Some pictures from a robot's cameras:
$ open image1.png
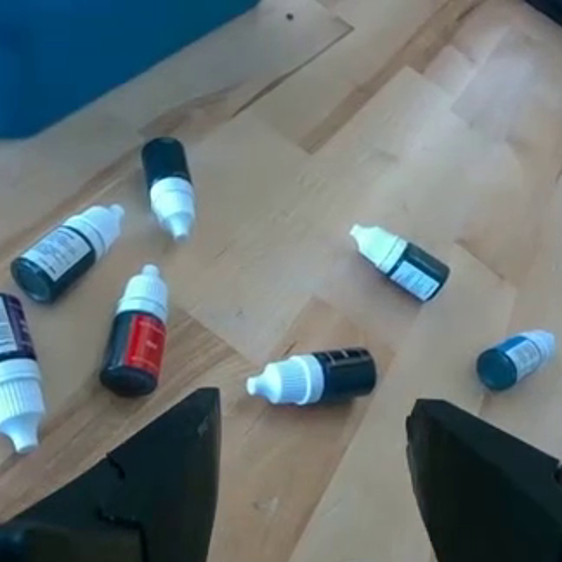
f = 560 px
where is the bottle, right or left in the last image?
Left
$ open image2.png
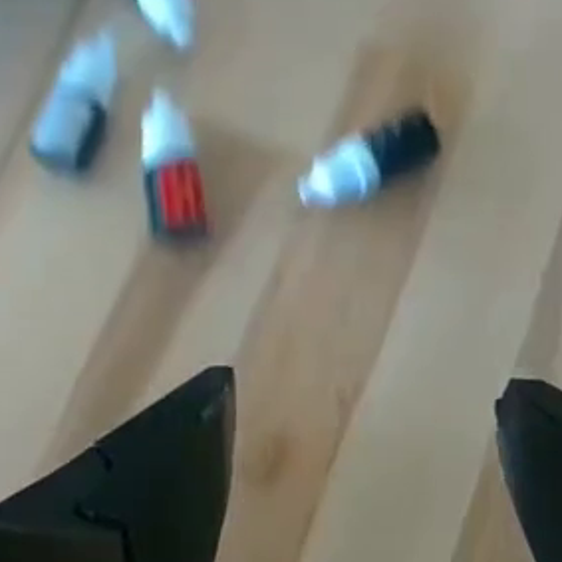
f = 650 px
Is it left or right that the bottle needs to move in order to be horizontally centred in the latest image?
Left
